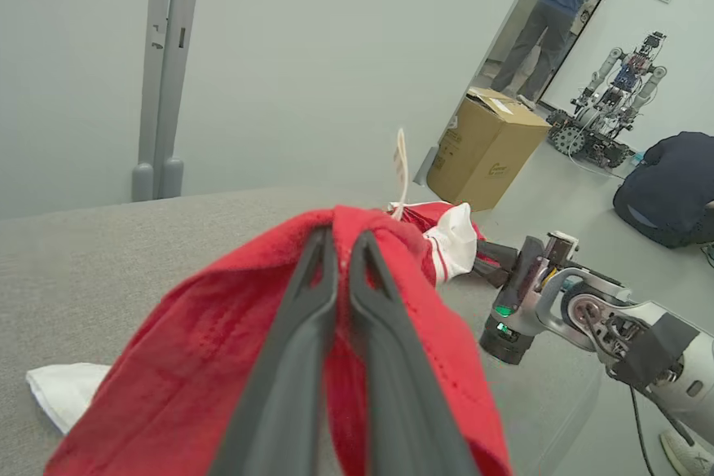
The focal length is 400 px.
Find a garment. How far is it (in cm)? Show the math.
Pixel: (694, 171)
Endpoints: (679, 134), (700, 222)
Apparent span = √((700 − 679)² + (222 − 134)²) = 90 px
True span ≈ 43.0 cm
Distance from the camera = focal length × true span ÷ apparent span = 400 × 43.0 ÷ 90 = 191.1 cm
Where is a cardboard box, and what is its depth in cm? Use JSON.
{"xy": [487, 147], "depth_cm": 128.2}
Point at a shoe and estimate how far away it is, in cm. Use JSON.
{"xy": [694, 460], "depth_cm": 81.8}
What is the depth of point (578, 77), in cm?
306.5
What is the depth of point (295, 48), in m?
0.803
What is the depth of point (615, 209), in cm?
205.7
